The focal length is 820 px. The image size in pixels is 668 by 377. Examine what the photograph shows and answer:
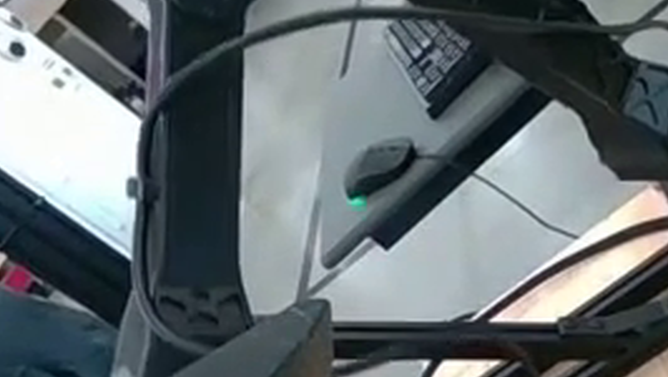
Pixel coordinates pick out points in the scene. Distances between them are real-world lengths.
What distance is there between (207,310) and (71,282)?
23.5 centimetres

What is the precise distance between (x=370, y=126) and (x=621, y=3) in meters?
2.046

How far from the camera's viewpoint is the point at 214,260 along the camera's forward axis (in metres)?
0.371

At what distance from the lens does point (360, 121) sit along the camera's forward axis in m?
1.223

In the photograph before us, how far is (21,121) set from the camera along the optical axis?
437.7cm

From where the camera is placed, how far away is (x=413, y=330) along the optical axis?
1.926 feet

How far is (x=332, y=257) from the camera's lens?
100.4cm

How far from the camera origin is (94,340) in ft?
6.219

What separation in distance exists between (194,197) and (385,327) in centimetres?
26.0

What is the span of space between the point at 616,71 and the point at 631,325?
20.3 cm

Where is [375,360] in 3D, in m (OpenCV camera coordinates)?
(0.031, 0.124, 0.587)

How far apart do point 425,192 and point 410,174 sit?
2.9 cm

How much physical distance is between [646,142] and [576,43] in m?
0.075

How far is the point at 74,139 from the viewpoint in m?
4.478

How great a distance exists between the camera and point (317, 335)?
9.8 centimetres

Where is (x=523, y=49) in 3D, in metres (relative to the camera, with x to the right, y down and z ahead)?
(0.105, -0.076, 0.439)

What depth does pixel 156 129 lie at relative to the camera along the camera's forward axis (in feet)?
1.193

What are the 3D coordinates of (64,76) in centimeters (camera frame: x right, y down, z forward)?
(-137.5, -57.9, 446.1)
